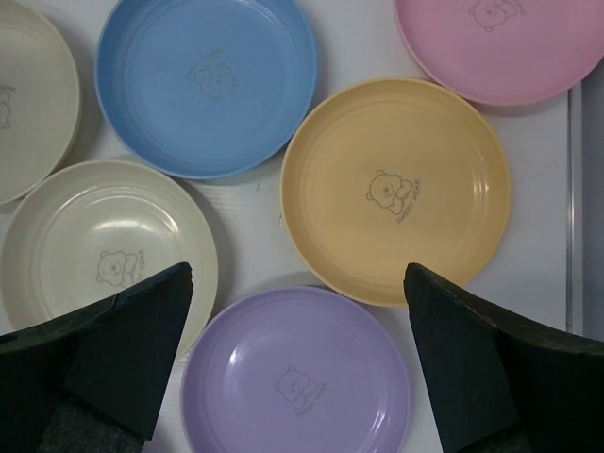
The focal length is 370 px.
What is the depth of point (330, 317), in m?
0.334
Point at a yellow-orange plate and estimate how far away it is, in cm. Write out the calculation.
Pixel: (396, 189)
Opposite edges: (286, 227), (502, 152)
Apparent size = sqrt((502 - 286)**2 + (227 - 152)**2) = 229 px
True size ~ 19.7 cm
Distance = focal length * true size / apparent size = 370 * 19.7 / 229 = 31.8 cm
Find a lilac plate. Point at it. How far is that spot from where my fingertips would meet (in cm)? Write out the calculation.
Where the fingertips would meet: pixel (296, 270), depth ~ 14.9 cm
Lilac plate: pixel (297, 377), depth ~ 33.8 cm
Ahead = object depth - fingertip depth = 33.8 - 14.9 = 18.9 cm
Right of the fingertips ~ -0.6 cm
Down from the fingertips ~ 12.1 cm
Distance = sqrt(ahead**2 + right**2 + down**2) = sqrt(18.9**2 + (-0.6)**2 + 12.1**2) = 22.4 cm
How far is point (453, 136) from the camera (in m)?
0.335
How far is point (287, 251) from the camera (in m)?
0.343
